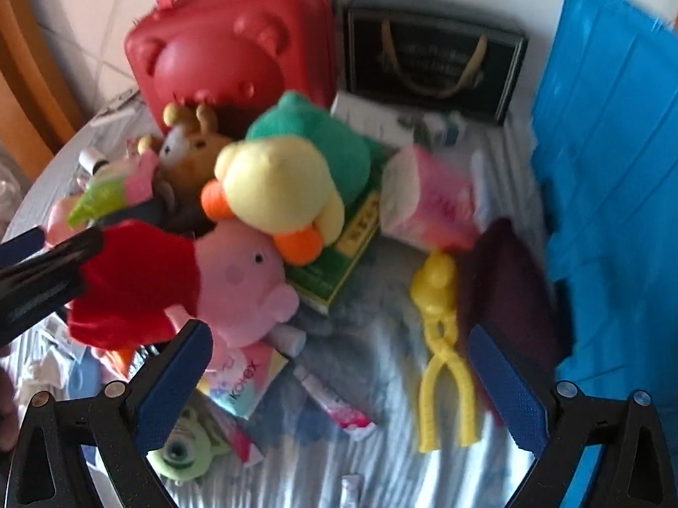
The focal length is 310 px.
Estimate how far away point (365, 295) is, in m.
0.318
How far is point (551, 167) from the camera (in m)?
0.253
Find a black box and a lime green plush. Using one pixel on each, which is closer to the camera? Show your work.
Black box: pixel (410, 52), depth ~ 39.6 cm
Lime green plush: pixel (346, 150), depth ~ 27.8 cm
Compare the depths: 27.8 < 39.6
Closer: lime green plush
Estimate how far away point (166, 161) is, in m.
0.307
